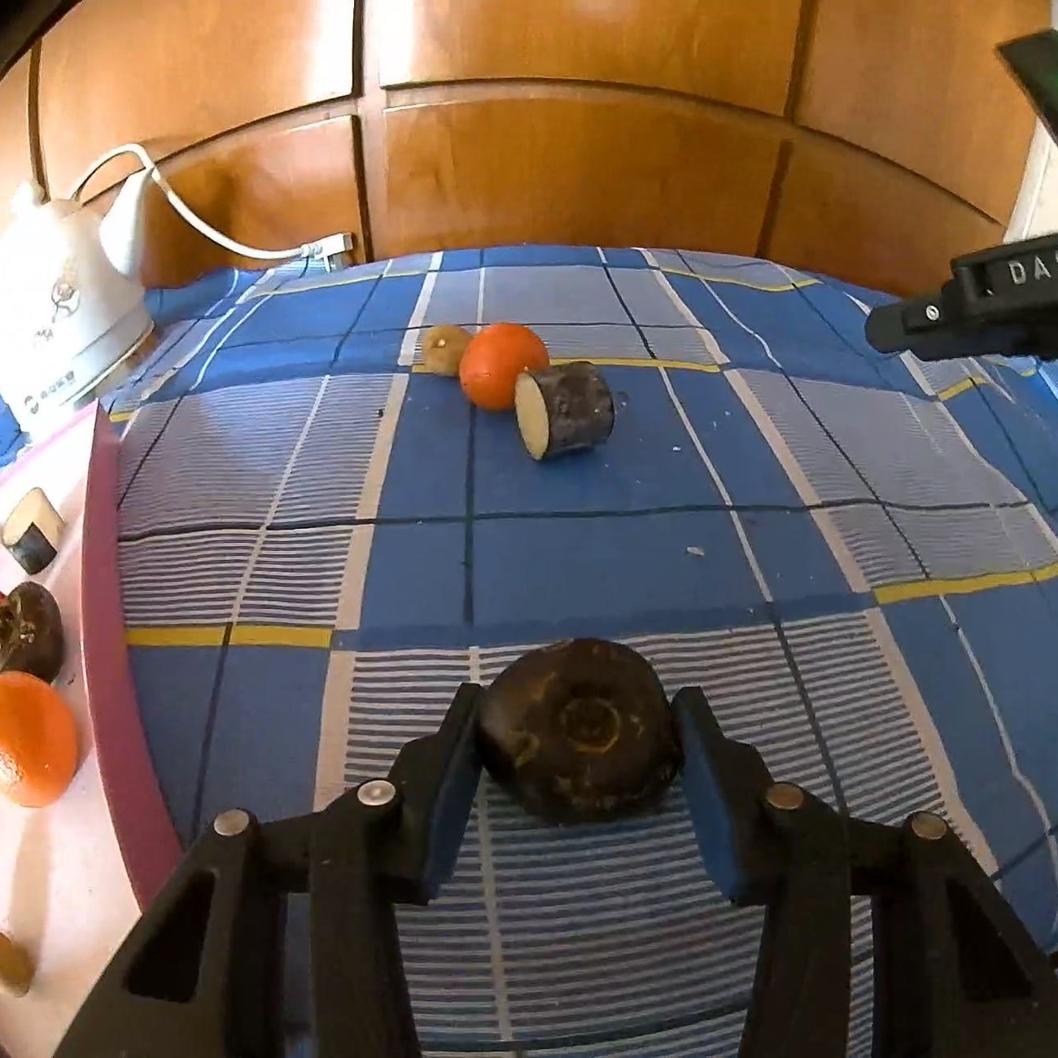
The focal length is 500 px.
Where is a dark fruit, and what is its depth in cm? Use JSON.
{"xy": [574, 725], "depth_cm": 10.0}
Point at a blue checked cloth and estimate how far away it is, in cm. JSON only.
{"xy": [909, 574], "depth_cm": 16.7}
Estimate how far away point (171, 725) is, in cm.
10.5
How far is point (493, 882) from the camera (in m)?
0.095
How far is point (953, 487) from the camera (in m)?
0.211
